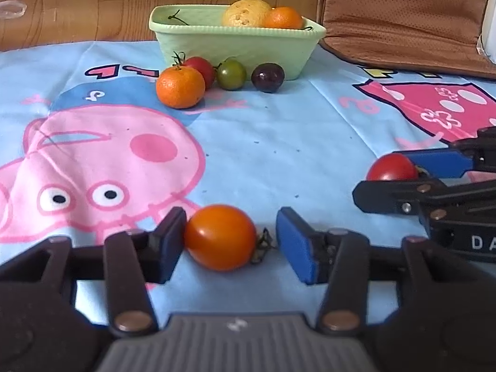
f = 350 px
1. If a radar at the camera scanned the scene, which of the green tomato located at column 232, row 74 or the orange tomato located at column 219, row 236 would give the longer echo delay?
the green tomato
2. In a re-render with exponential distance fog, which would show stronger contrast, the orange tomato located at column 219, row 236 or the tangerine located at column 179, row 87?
the orange tomato
